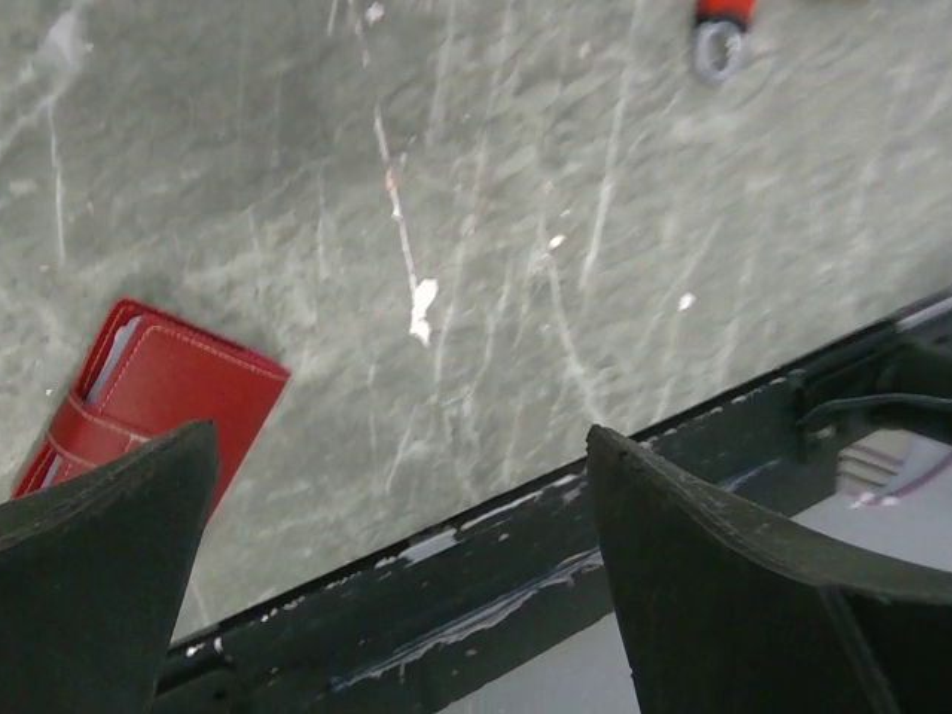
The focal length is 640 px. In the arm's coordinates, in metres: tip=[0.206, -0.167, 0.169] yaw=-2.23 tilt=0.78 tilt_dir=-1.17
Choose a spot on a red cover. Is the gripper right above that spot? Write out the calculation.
Red cover: pixel (183, 375)
Going straight down, the gripper lands at: (256, 326)
Gap right in the picture: about -0.035 m
Gap up in the picture: about -0.012 m
Picture right, in the arm's axes = (cos(yaw), sin(yaw)) = (cos(-2.23), sin(-2.23)) = (-0.612, -0.790)
Picture up, in the arm's axes = (-sin(yaw), cos(yaw)) = (0.790, -0.612)
Move = gap right * picture right + gap up * picture up = -0.035 * (-0.612, -0.790) + (-0.012) * (0.790, -0.612) = (0.012, 0.035) m
Goal = tip + move = (0.206, -0.167) + (0.012, 0.035) = (0.218, -0.132) m
Length of the move = sqrt(0.012^2 + 0.035^2) = 0.037 m
Lined up (within 0.02 m)? 0.037 >= 0.02, so no
